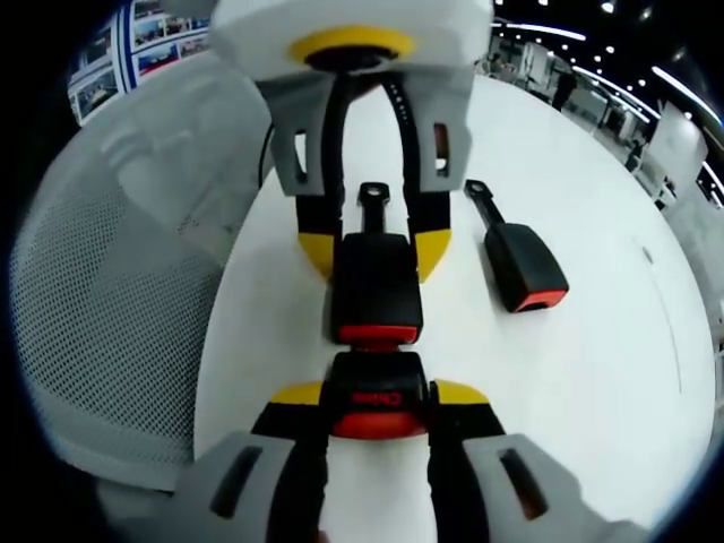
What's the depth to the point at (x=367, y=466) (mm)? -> 102 millimetres.
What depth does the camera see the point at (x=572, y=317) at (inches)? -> 5.8 inches.
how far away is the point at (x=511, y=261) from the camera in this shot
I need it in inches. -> 5.8 inches.
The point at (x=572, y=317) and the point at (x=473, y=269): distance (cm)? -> 10.5 centimetres.
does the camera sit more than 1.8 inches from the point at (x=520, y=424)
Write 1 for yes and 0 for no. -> 1
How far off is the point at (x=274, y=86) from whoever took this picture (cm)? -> 7.3 centimetres.
